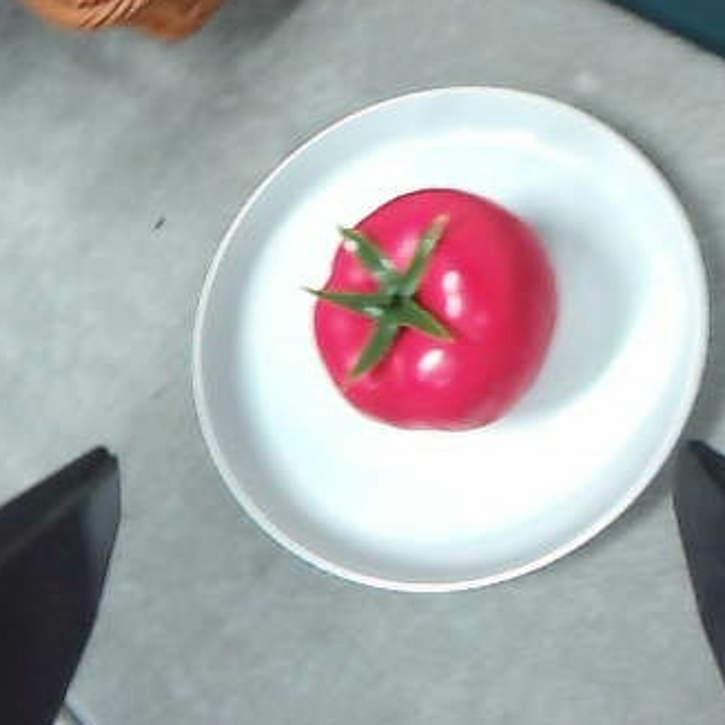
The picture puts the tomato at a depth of 30.9 cm.
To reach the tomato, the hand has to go right.
